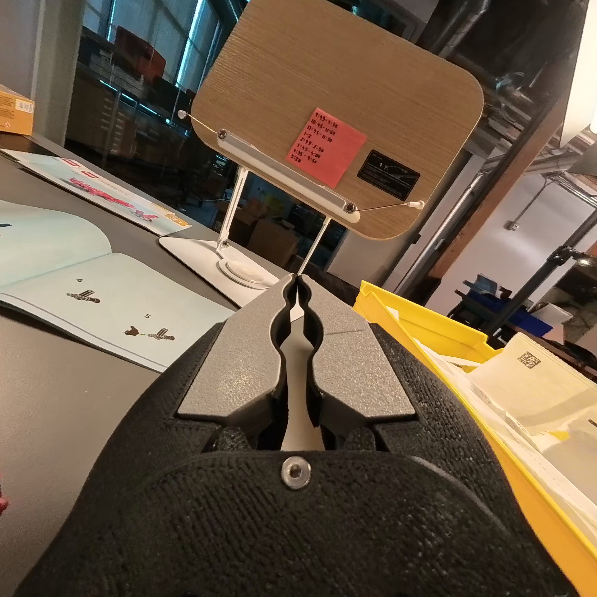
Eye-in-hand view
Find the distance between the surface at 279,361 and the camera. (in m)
about 0.080 m
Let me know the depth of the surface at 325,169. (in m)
about 0.327 m
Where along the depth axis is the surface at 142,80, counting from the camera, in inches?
about 114.6 in
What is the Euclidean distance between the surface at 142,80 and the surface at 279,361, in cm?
about 421.7 cm
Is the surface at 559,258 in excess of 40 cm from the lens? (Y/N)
Y
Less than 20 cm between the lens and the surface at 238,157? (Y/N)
N
